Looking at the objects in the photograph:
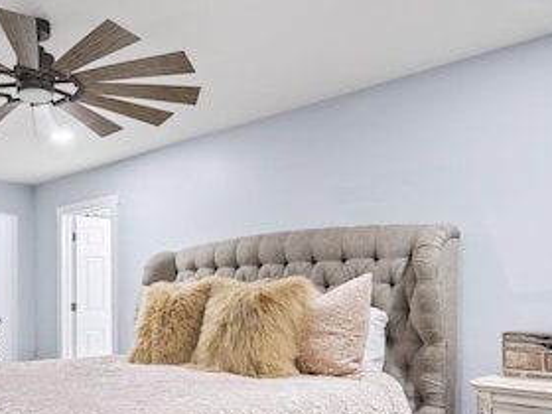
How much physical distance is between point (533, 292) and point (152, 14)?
2293 millimetres

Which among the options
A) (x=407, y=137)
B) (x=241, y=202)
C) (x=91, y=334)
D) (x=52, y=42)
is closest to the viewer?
(x=52, y=42)

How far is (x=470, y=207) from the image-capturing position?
139 inches

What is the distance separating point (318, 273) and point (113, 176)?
253cm

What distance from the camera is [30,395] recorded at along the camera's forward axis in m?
2.14

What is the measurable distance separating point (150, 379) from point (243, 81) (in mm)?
1908

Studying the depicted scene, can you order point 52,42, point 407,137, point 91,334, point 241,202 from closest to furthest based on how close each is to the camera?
point 52,42 < point 407,137 < point 241,202 < point 91,334

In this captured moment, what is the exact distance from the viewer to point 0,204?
5.98 m

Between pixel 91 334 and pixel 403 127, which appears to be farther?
pixel 91 334

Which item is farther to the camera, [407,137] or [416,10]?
[407,137]

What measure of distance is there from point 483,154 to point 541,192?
350 mm

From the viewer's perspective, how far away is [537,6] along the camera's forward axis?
10.1 feet

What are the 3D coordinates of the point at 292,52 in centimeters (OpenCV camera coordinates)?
(6, -80, 334)

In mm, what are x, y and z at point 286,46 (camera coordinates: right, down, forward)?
(24, -809, 3253)

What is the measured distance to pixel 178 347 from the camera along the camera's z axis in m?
3.21

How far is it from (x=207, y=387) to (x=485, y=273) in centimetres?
174

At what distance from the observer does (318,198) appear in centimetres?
409

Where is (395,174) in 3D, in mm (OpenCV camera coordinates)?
(659, -171, 3802)

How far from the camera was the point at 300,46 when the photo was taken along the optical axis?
327cm

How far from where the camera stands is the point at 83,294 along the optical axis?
585 centimetres

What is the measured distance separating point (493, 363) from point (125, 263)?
3094mm

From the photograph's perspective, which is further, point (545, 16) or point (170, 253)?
point (170, 253)

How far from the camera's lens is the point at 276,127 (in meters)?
4.36
